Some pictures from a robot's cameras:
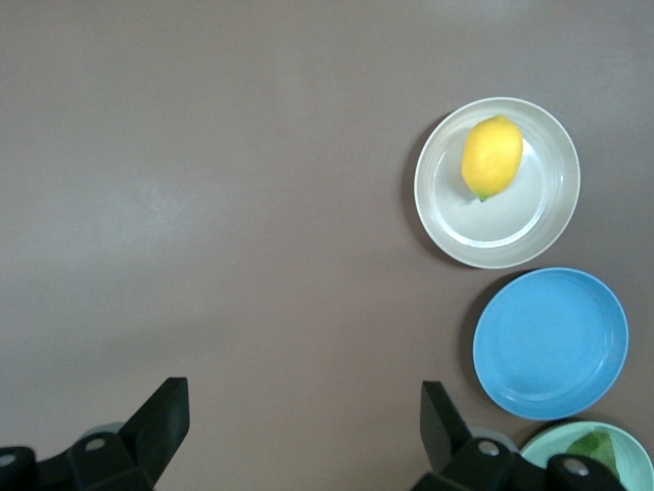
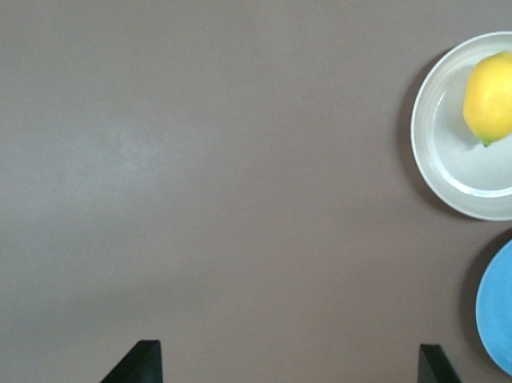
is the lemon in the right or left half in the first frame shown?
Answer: Right
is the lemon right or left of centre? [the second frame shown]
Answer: Right
